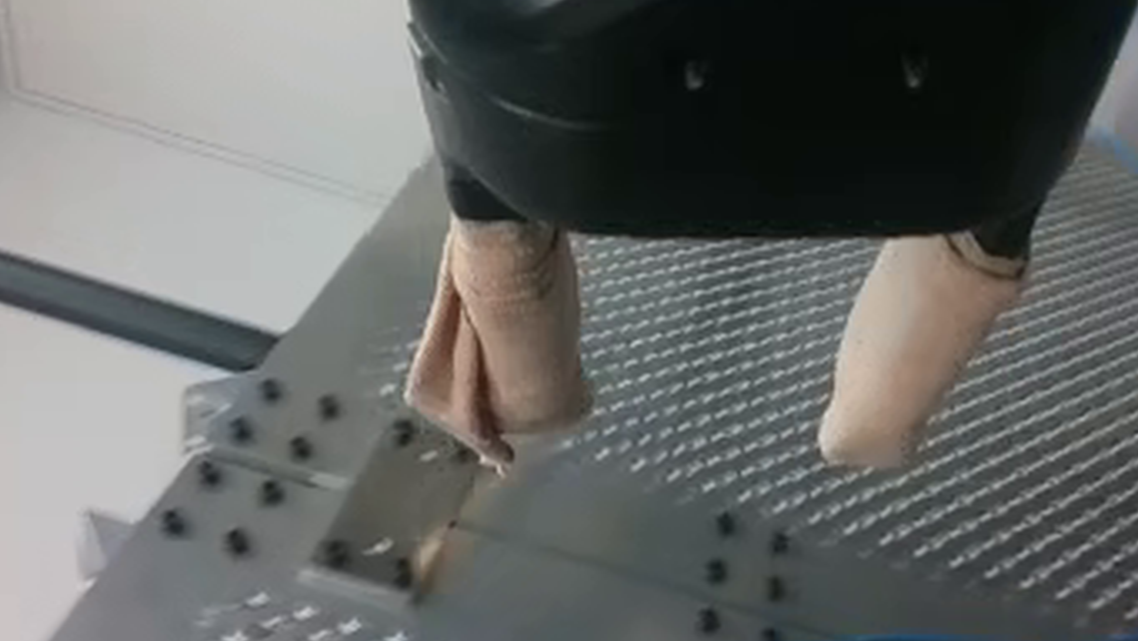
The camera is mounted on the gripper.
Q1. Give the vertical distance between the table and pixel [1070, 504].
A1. Measured up from the table, pixel [1070, 504] is at 0 mm.

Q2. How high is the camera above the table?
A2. The lens's height over the table is 387 mm.

